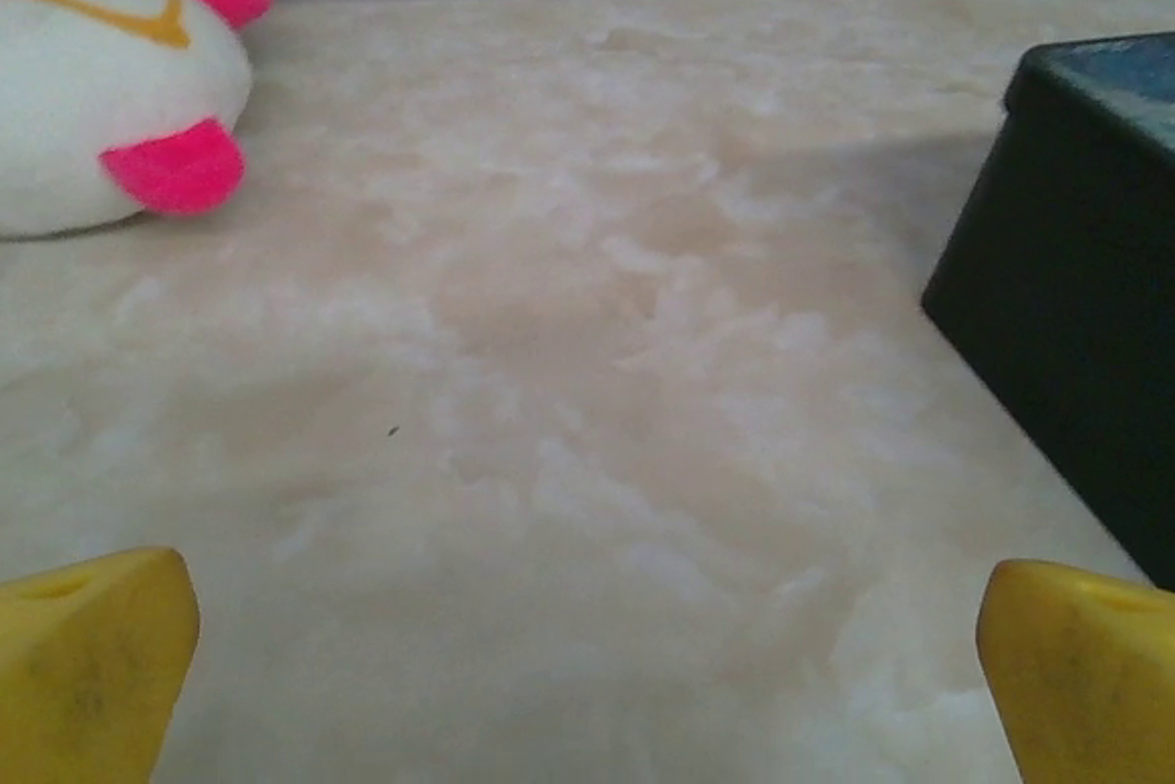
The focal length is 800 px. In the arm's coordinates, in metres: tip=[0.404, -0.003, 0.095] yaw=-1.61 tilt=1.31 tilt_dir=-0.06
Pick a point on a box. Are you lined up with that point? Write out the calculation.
Box: pixel (1127, 321)
Spot straight below the gripper: below the picture
Offset right in the picture ≈ 0.129 m
Offset up in the picture ≈ 0.087 m
Picture right, in the arm's axes = (cos(yaw), sin(yaw)) = (cos(-1.61), sin(-1.61)) = (-0.039, -0.999)
Picture up, in the arm's axes = (-sin(yaw), cos(yaw)) = (0.999, -0.039)
Move = offset right × picture right + offset up × picture up = 0.129 × (-0.039, -0.999) + 0.087 × (0.999, -0.039) = (0.082, -0.132) m
Goal = tip + move = (0.404, -0.003) + (0.082, -0.132) = (0.486, -0.135) m
Length of the move = √(0.082² + (-0.132)²) = 0.155 m
Lined up (within 0.02 m)? 0.155 ≥ 0.02, so no
